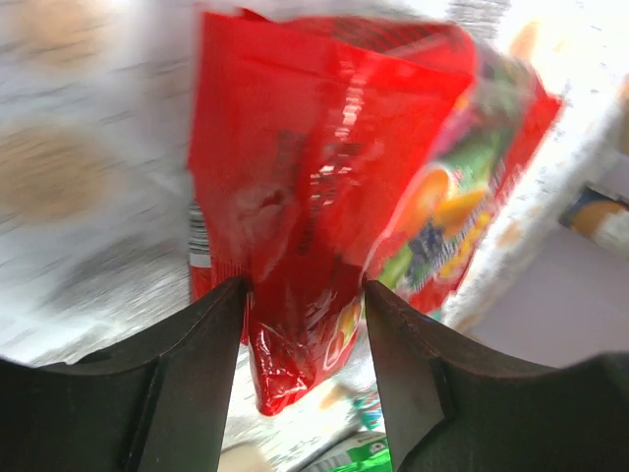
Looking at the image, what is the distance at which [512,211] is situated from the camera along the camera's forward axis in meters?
0.403

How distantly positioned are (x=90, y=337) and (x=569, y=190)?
23.22 inches

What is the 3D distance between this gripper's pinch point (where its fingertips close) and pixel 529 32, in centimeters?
20.1

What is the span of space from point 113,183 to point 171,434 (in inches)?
3.01

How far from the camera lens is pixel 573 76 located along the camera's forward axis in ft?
0.979

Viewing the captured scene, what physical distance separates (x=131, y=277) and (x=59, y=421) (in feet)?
0.332

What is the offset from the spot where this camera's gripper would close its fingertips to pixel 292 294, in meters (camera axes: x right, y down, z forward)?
(-0.003, 0.000, -0.025)

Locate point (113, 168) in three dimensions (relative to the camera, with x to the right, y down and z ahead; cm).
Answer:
(-5.7, -2.1, 11.3)

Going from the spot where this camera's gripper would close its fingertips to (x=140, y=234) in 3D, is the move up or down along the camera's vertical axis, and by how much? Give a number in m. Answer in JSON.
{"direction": "up", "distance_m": 0.020}

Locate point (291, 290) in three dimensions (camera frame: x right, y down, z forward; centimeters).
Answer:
(-0.5, 1.6, 12.4)

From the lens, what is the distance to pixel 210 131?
11.4 cm

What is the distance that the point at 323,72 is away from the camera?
0.082m

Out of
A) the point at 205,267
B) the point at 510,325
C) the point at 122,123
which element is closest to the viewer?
the point at 122,123

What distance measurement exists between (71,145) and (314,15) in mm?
85

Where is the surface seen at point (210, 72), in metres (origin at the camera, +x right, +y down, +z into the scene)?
(-0.027, -0.046, 0.106)

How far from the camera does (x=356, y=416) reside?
1.561 feet

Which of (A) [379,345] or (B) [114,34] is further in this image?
(A) [379,345]

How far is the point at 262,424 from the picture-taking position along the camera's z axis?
0.300m

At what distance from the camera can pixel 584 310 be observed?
0.608 m

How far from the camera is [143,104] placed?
108mm

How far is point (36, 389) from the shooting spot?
4.1cm

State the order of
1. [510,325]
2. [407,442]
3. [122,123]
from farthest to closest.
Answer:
[510,325] > [122,123] > [407,442]

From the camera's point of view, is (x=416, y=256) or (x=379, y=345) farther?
(x=416, y=256)

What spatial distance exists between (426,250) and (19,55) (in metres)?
0.152

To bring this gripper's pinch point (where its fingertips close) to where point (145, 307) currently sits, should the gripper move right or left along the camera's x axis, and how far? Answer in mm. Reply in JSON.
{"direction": "left", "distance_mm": 63}

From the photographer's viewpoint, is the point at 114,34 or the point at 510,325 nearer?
the point at 114,34
